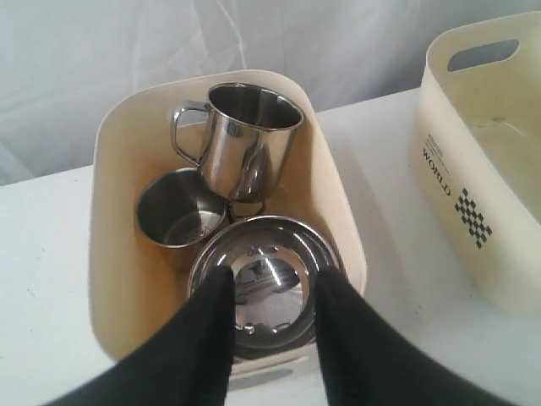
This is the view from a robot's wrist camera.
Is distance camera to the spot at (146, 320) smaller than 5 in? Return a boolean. false
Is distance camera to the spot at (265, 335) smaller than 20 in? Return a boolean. true
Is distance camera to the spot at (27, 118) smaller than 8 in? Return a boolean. false
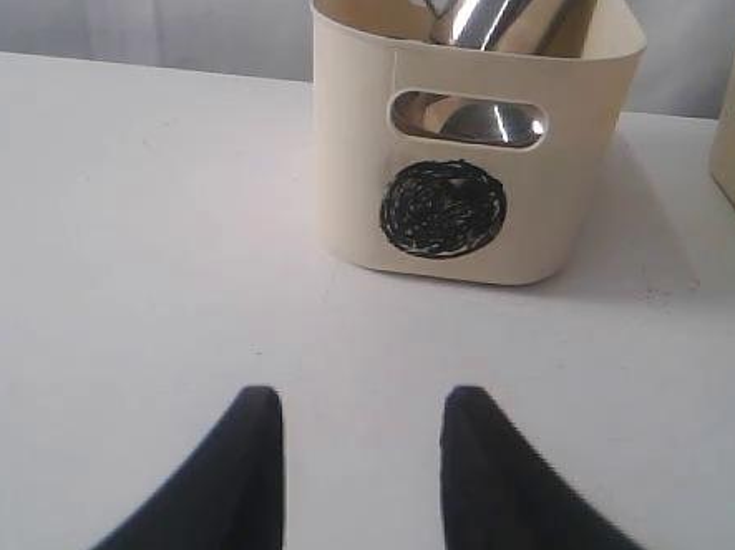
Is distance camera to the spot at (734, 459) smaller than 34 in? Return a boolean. true
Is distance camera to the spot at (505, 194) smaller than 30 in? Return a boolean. true
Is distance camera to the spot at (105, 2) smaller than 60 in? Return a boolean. true
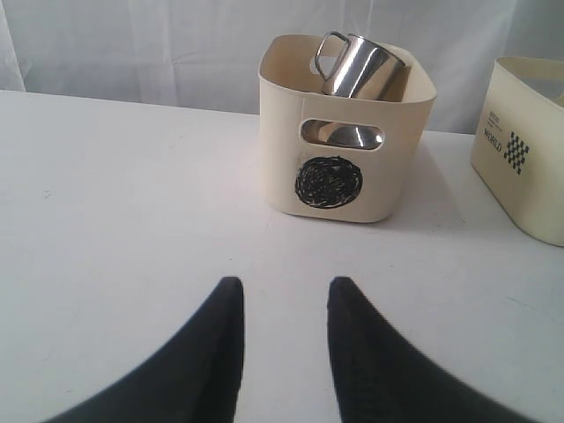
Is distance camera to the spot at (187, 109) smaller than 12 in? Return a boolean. false
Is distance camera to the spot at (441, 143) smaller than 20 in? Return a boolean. false
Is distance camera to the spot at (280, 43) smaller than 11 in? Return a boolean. false
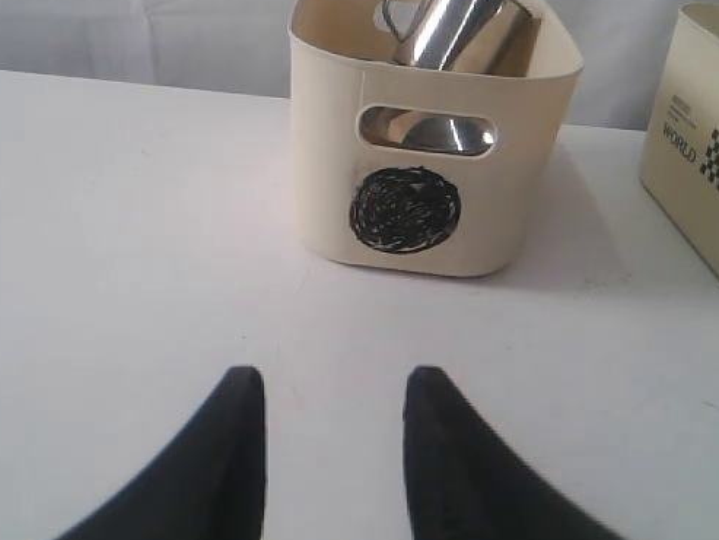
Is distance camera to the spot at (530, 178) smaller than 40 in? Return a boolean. true
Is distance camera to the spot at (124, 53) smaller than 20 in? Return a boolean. false
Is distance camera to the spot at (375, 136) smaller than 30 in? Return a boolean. true
